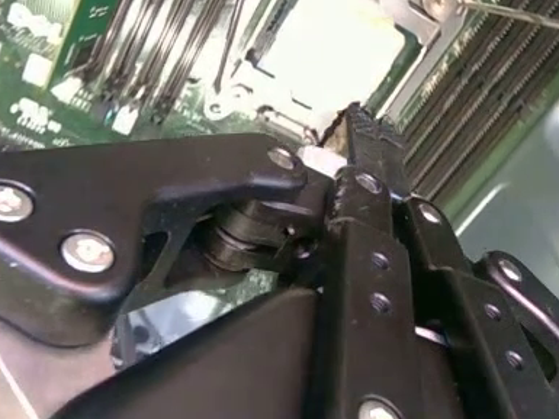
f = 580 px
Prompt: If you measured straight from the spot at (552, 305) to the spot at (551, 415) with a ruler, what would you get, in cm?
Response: ~4.0 centimeters.

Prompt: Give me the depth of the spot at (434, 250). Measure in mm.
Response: ~111 millimeters.

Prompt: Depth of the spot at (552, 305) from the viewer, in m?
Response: ~0.110 meters.

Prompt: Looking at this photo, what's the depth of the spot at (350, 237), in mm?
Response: ~95 millimeters.

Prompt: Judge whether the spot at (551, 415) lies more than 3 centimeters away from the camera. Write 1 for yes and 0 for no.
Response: 1

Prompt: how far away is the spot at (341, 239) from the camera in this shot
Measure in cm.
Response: ~9.5 centimeters.

